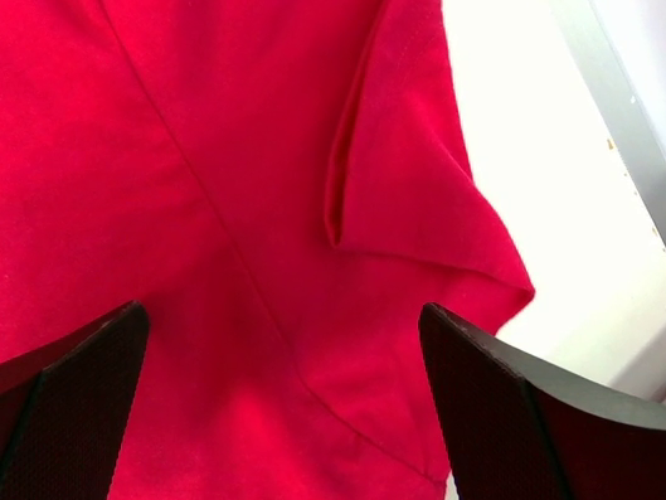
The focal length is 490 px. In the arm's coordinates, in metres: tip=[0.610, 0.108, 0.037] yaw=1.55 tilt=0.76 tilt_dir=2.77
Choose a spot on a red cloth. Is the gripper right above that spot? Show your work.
Red cloth: at (73, 139)
Spot straight below the gripper: (267, 299)
Gap right in the picture ≈ -0.056 m
Gap up in the picture ≈ 0.050 m
Picture right, in the arm's axes = (cos(yaw), sin(yaw)) = (cos(1.55), sin(1.55)) = (0.021, 1.000)
Picture up, in the arm's axes = (-sin(yaw), cos(yaw)) = (-1.000, 0.021)
Move = gap right × picture right + gap up × picture up = -0.056 × (0.021, 1.000) + 0.050 × (-1.000, 0.021) = (-0.051, -0.055) m
Goal = tip + move = (0.610, 0.108) + (-0.051, -0.055) = (0.559, 0.053) m
Length of the move = √((-0.051)² + (-0.055)²) = 0.075 m
Lined up (within 0.02 m)? 0.075 ≥ 0.02, so no
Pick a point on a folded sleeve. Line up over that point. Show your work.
Folded sleeve: at (413, 202)
Spot straight below the gripper: (267, 299)
Gap right in the picture ≈ 0.049 m
Gap up in the picture ≈ 0.032 m
Picture right, in the arm's axes = (cos(yaw), sin(yaw)) = (cos(1.55), sin(1.55)) = (0.021, 1.000)
Picture up, in the arm's axes = (-sin(yaw), cos(yaw)) = (-1.000, 0.021)
Move = gap right × picture right + gap up × picture up = 0.049 × (0.021, 1.000) + 0.032 × (-1.000, 0.021) = (-0.031, 0.050) m
Goal = tip + move = (0.610, 0.108) + (-0.031, 0.050) = (0.579, 0.158) m
Length of the move = √((-0.031)² + 0.050²) = 0.059 m
Already lined up (within 0.02 m)? 0.059 ≥ 0.02, so no
